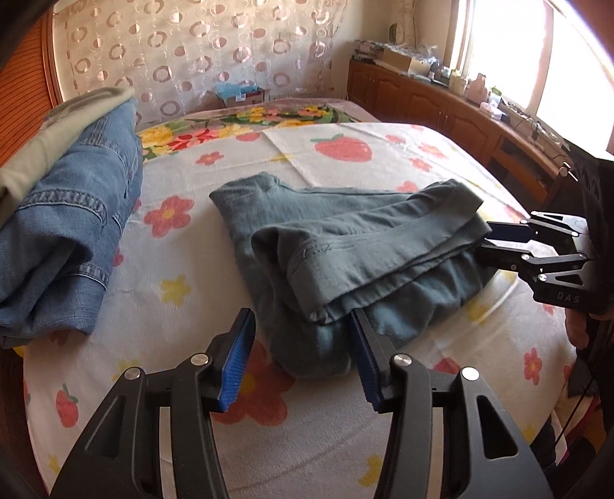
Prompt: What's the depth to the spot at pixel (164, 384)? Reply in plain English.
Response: That's 6.4 cm.

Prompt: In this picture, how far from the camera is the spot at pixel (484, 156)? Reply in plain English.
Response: 96.6 cm.

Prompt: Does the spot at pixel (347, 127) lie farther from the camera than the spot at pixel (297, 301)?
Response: yep

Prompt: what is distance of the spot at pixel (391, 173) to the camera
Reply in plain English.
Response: Approximately 25.9 cm.

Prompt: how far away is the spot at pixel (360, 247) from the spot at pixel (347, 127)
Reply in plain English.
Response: They're about 29.7 cm apart.

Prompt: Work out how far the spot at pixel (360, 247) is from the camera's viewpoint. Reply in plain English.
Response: Close to 12.5 cm.

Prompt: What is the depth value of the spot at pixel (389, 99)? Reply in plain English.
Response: Looks like 145.9 cm.

